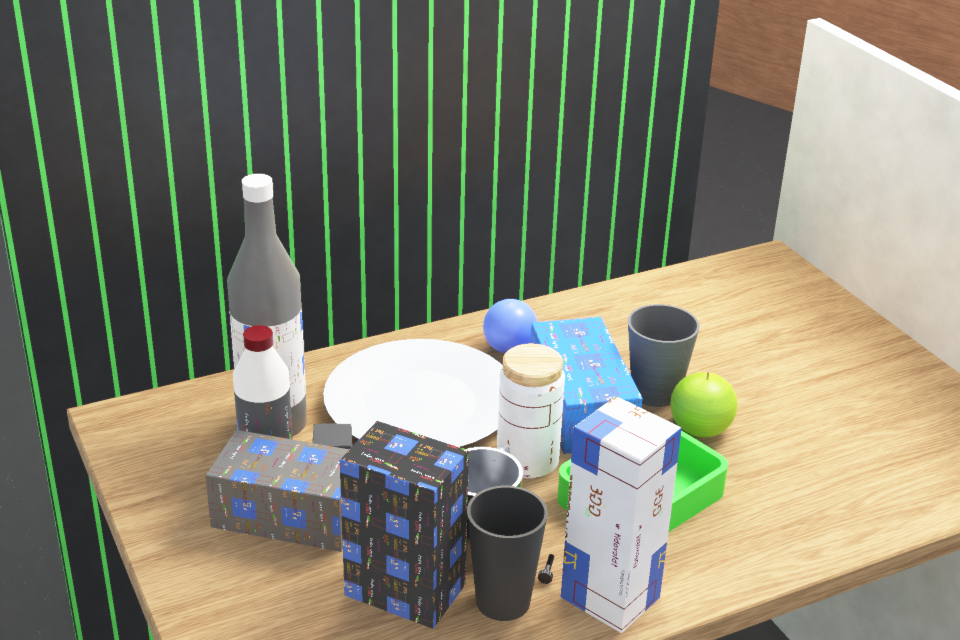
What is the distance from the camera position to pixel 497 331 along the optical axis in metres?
1.653

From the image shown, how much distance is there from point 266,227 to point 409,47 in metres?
0.482

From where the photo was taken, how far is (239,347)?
58.19 inches

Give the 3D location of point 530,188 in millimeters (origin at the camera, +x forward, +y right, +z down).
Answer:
(2007, 73, -190)

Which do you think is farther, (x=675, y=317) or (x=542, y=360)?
(x=675, y=317)

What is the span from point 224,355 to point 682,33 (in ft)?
2.601

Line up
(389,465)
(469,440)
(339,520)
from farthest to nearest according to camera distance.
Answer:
(469,440) > (339,520) > (389,465)

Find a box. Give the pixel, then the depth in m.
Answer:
[619, 512], 1.232 m

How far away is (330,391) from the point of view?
158.6 centimetres

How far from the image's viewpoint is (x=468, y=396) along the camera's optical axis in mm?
1607

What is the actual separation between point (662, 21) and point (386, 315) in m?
0.573

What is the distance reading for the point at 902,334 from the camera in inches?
68.96

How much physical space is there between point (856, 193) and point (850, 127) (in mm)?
85

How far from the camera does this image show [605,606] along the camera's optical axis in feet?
4.256

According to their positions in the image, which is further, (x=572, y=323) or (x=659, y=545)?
(x=572, y=323)

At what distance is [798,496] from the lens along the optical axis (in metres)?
1.475

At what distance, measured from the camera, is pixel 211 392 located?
160.8 centimetres

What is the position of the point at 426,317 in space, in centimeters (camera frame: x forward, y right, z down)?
(203.9, -7.8, -0.4)
